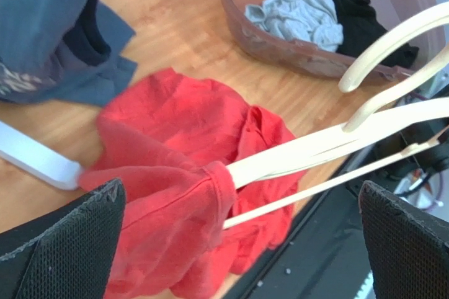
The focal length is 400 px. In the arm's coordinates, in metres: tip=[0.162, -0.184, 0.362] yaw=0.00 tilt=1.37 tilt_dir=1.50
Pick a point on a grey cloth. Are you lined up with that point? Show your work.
Grey cloth: at (35, 46)
Going straight down, the gripper lands at: (129, 294)
Offset right in the image ~ -0.111 m
Offset up in the image ~ 0.138 m
Image right, in the arm's axes = (cos(yaw), sin(yaw)) = (cos(0.00), sin(0.00)) = (1.000, 0.000)
Image up, in the arm's axes = (-sin(yaw), cos(yaw)) = (0.000, 1.000)
Move = offset right * image right + offset up * image up = -0.111 * (1.000, 0.000) + 0.138 * (0.000, 1.000) = (-0.111, 0.138) m
New position = tip + move = (0.162, -0.184) + (-0.111, 0.138) = (0.051, -0.046) m
Length of the move = sqrt((-0.111)**2 + 0.138**2) = 0.177 m
Lined up (within 0.02 m)? 0.177 >= 0.02, so no
